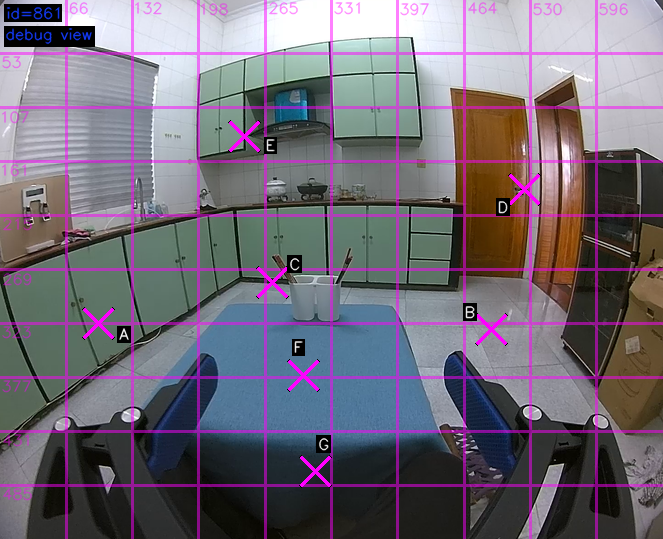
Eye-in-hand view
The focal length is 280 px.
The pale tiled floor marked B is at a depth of 5.6 feet.
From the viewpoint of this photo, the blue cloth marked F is 1.9 feet away.
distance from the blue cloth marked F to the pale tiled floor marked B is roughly 5.3 feet
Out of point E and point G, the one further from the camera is point E.
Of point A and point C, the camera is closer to point A.
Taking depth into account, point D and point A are 12.6 feet apart.
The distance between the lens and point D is 8.0 feet.
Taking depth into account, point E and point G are 9.4 feet apart.
